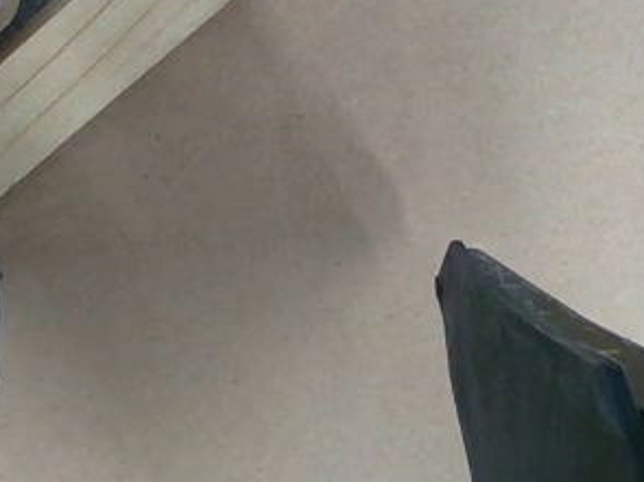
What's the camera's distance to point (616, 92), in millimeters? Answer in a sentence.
Seen from the camera, point (616, 92) lies at a depth of 164 millimeters.
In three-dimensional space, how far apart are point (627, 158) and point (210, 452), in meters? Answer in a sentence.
Going straight from point (627, 158) to point (210, 452) covers 0.094 meters.
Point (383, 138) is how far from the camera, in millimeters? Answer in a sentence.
Point (383, 138) lies at roughly 160 millimeters from the camera.
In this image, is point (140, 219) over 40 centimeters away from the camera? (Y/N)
N
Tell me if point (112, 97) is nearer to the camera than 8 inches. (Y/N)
Y
